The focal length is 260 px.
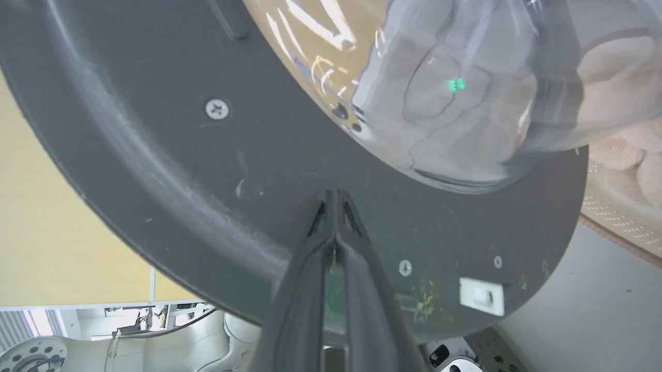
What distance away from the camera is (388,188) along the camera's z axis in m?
0.127

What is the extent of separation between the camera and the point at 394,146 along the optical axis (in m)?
0.132

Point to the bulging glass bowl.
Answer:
[465, 93]

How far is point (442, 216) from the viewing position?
140 mm

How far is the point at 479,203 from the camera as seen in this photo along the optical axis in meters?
0.152
